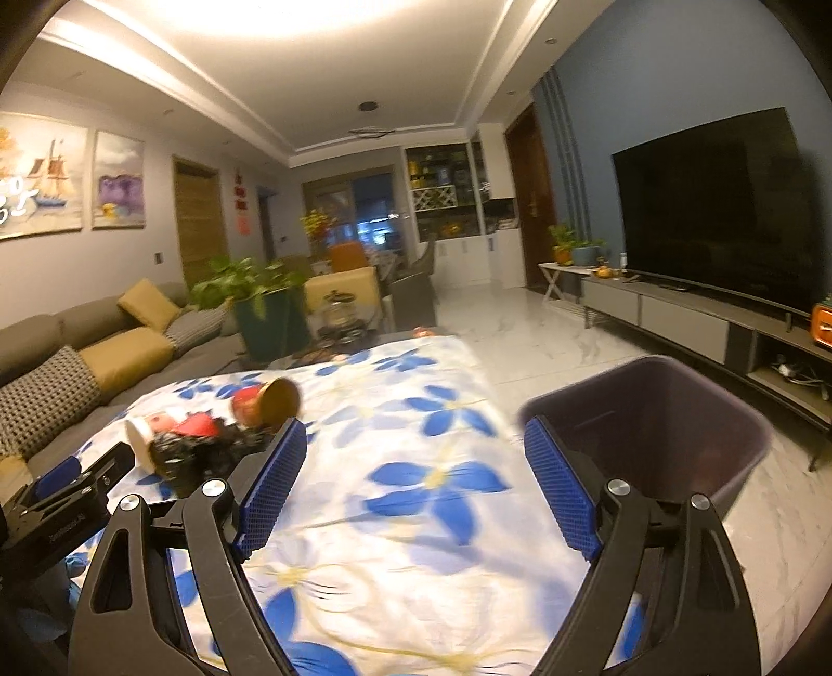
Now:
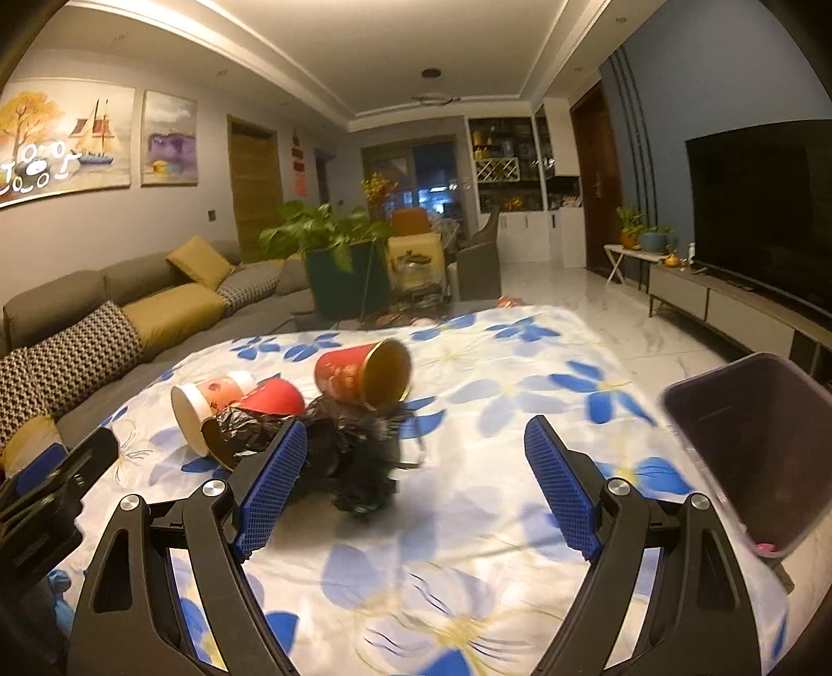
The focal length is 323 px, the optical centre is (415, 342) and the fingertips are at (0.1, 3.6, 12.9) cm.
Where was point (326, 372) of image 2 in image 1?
[237, 405]
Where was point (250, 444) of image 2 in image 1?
[175, 454]
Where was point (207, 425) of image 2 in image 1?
[151, 447]
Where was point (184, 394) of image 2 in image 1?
[135, 426]
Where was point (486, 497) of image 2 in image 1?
[325, 489]
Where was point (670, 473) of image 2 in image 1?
[484, 474]
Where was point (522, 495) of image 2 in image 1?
[348, 488]
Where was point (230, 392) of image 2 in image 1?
[166, 423]
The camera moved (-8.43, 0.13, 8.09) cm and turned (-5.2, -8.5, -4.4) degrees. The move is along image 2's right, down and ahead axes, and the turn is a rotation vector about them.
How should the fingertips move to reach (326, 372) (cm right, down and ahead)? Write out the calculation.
Match in image 1: (237, 405)
Lens distortion: too large to triangulate
Estimated depth ~ 29.8 cm
Right of the camera ~ -8.5 cm
Down from the camera ~ 2.9 cm
From the fingertips = (right, down, depth) - fingertips = (-8.5, 2.9, 29.8) - (0.1, 3.6, 12.9) = (-8.6, -0.7, 16.9) cm
If I closed now, would that point be between the fingertips? no
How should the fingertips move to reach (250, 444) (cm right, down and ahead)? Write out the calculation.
Match in image 1: (175, 454)
Lens distortion: too large to triangulate
Estimated depth ~ 16.8 cm
Right of the camera ~ -9.8 cm
Down from the camera ~ 6.1 cm
From the fingertips = (right, down, depth) - fingertips = (-9.8, 6.1, 16.8) - (0.1, 3.6, 12.9) = (-9.9, 2.5, 3.9) cm
If I closed now, would that point be between the fingertips? no
